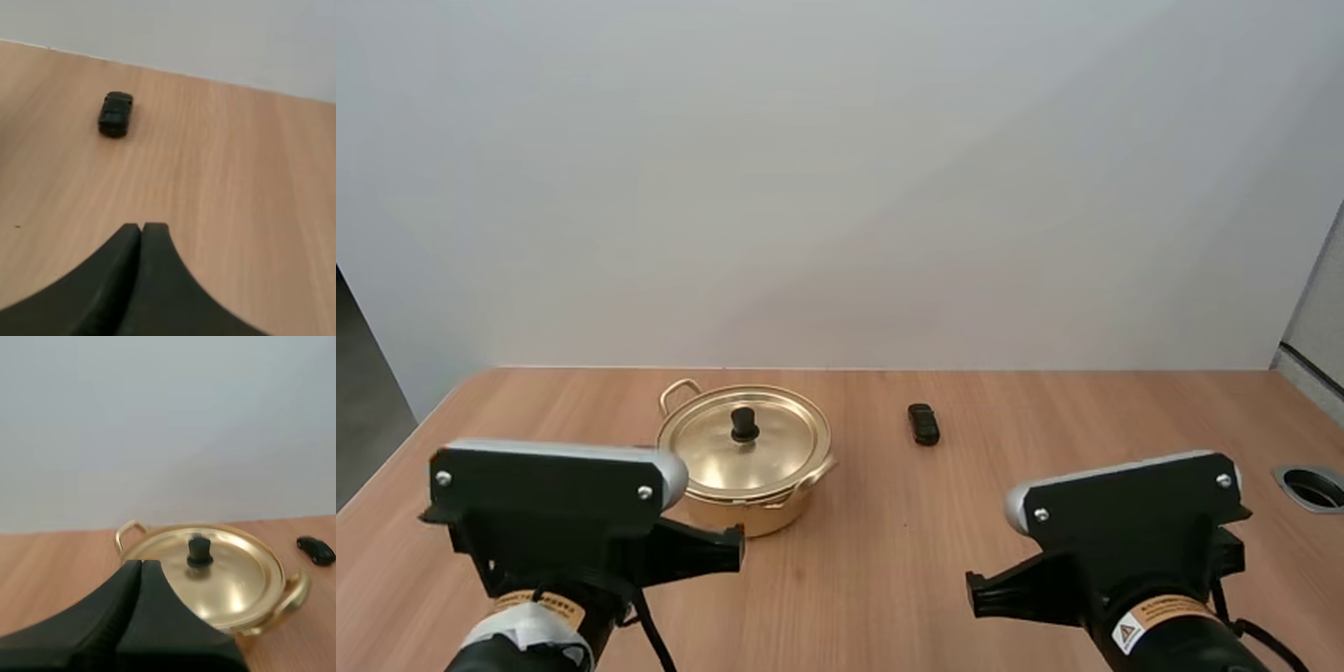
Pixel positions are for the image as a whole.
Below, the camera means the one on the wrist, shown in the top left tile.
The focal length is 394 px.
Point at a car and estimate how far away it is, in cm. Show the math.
Position in the image: (115, 112)
Edge pixels: (100, 112), (129, 117)
Span in pixels = √((129 - 100)² + (117 - 112)²) = 29 px
Physical span ≈ 2.7 cm
Distance = focal length · physical span / span in pixels = 394 · 2.7 / 29 = 36.7 cm
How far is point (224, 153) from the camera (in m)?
0.375
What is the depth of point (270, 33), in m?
0.451
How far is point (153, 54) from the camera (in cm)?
47.8
